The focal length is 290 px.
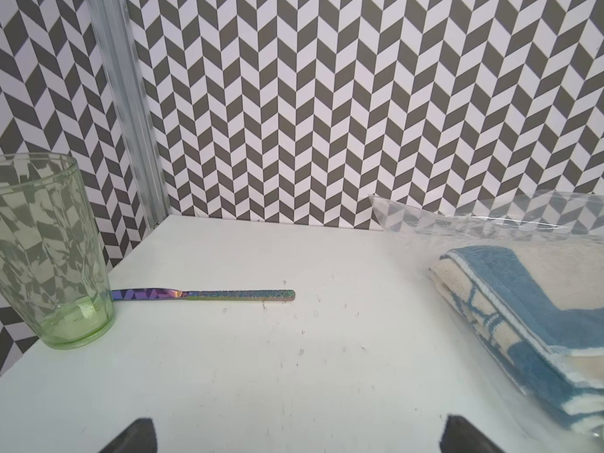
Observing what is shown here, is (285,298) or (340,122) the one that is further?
(340,122)

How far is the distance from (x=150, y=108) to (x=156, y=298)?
0.920 feet

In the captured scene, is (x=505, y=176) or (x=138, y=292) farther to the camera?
(x=505, y=176)

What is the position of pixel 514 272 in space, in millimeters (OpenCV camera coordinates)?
(211, 44, 317)

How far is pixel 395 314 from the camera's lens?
300 mm

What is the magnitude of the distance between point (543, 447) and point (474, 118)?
1.181 ft

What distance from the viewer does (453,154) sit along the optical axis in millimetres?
453

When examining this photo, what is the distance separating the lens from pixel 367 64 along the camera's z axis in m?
0.404

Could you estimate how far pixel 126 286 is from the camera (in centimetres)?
31.0

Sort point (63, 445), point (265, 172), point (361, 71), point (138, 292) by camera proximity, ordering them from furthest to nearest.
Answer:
point (265, 172)
point (361, 71)
point (138, 292)
point (63, 445)

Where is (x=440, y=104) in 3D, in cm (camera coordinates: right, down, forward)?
(18.0, -15.0, 42.3)

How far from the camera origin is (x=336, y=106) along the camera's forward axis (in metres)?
0.430

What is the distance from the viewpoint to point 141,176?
45.7cm

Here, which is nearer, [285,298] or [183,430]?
[183,430]

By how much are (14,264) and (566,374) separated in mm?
387

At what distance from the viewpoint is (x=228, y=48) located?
0.399 meters

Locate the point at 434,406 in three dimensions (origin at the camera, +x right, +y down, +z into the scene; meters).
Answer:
(0.096, 0.124, 0.220)

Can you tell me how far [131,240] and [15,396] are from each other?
28.9 centimetres

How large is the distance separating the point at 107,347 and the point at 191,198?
29.1cm

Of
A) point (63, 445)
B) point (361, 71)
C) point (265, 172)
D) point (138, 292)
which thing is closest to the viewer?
point (63, 445)

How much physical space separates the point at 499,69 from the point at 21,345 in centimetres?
62.2

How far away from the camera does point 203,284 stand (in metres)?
0.320

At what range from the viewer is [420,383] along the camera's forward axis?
0.235m
